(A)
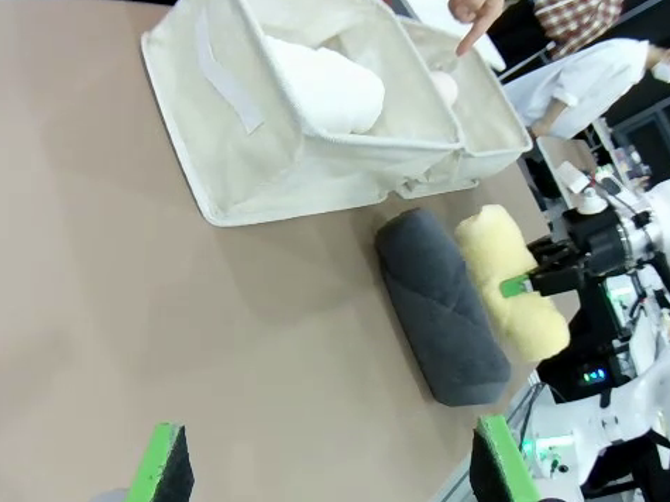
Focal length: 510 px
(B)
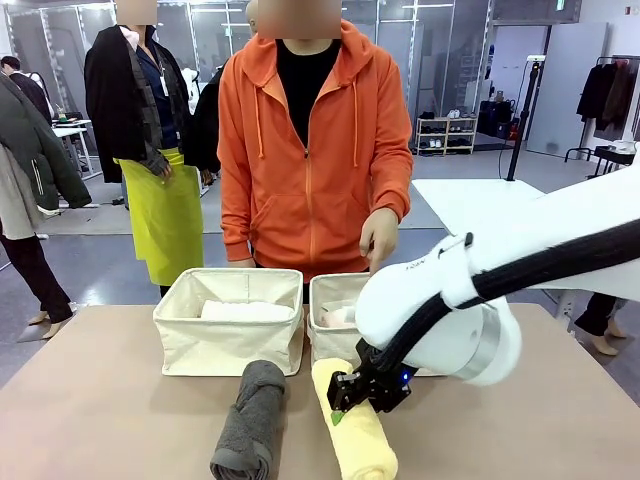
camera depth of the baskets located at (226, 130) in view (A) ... 16 inches
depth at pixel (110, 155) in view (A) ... 15 inches
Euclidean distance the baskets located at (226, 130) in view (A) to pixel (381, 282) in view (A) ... 10 inches
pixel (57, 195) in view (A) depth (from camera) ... 13 inches
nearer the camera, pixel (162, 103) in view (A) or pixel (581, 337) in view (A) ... pixel (162, 103) in view (A)
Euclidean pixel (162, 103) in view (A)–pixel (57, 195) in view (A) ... 6 inches
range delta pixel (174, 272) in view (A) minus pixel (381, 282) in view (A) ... -7 inches
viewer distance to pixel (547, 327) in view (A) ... 25 inches
